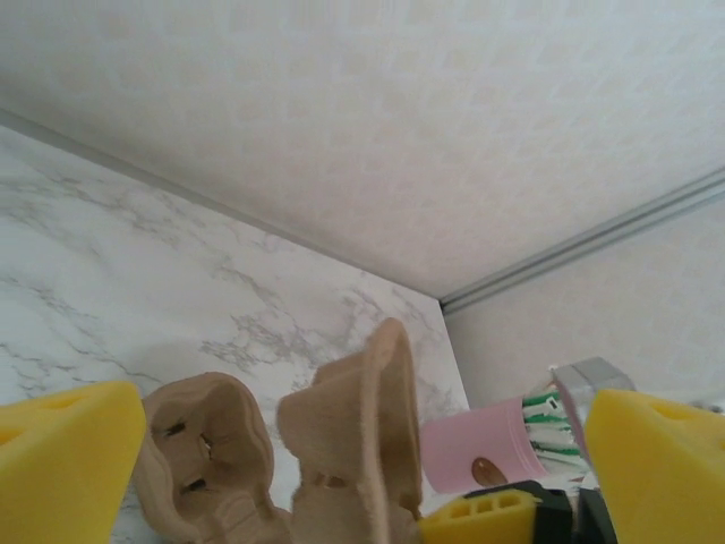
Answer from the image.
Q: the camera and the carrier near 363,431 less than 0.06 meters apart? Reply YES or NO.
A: NO
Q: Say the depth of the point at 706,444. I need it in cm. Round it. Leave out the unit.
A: 7
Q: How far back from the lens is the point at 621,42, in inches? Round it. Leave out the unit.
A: 17
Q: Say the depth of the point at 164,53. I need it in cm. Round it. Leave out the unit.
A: 36
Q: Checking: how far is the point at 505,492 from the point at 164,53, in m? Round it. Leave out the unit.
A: 0.39
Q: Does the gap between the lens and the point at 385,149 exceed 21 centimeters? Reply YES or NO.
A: YES
